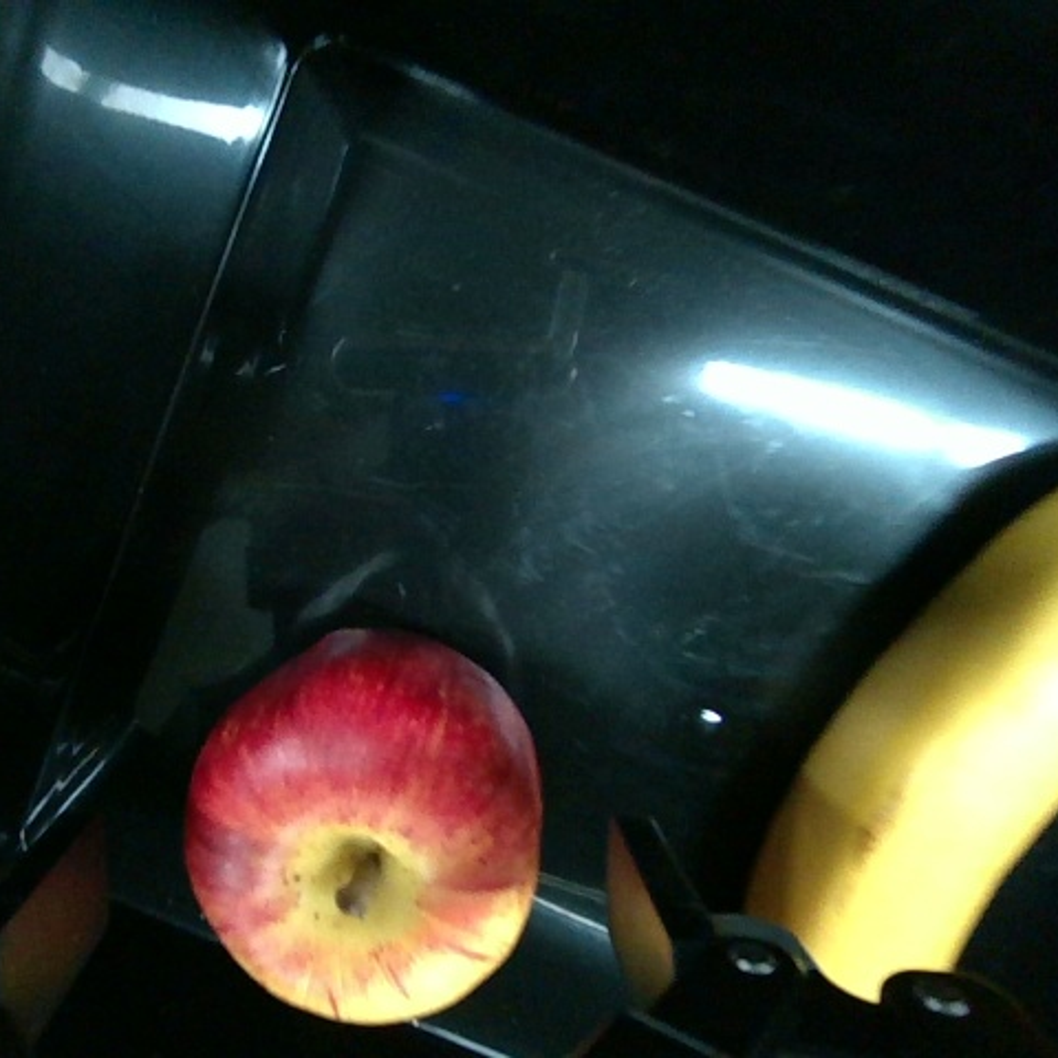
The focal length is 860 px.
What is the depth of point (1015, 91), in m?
0.111
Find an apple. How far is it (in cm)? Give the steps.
Pixel: (362, 843)
Edges: (186, 827), (538, 827)
Apparent span = 538 − 186 = 352 px
True span ≈ 6.5 cm
Distance from the camera = focal length × true span ÷ apparent span = 860 × 6.5 ÷ 352 = 15.9 cm
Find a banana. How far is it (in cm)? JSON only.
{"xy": [968, 737], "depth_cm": 16.9}
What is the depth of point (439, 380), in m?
0.196
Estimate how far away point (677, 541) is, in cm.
20.0
